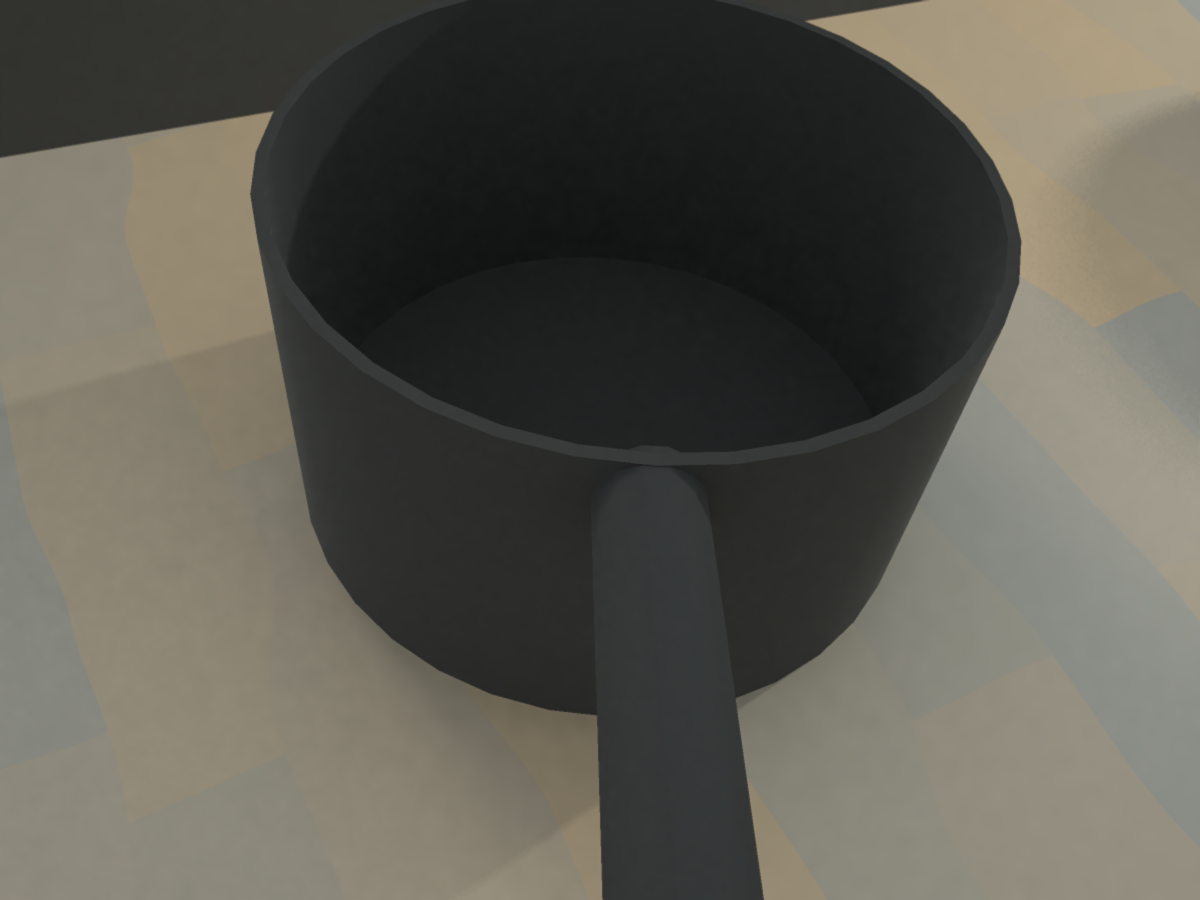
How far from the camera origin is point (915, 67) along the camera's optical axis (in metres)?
0.501

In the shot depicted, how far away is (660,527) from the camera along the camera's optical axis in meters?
0.214

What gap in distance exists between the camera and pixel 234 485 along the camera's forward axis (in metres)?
0.336

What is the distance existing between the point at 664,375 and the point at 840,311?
0.055 metres

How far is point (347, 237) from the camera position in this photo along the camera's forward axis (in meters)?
0.339

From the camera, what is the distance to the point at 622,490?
224 mm

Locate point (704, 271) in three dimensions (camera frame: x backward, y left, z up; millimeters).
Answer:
(-399, -33, 56)

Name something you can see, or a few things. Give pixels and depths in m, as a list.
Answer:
- pot (625,312): 0.387 m

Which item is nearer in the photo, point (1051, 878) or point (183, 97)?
point (1051, 878)

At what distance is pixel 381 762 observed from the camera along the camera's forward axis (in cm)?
28.7

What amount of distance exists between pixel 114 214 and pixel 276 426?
4.27 inches

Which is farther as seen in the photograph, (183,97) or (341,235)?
(183,97)

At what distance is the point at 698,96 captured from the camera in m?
0.357

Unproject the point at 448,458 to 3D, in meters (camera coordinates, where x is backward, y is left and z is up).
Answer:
(-0.239, 0.029, -0.002)

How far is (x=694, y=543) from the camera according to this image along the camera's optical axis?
21.4 cm

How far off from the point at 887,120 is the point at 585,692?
0.541 feet

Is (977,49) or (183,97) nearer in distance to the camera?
(977,49)

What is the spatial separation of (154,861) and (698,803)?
0.151 metres
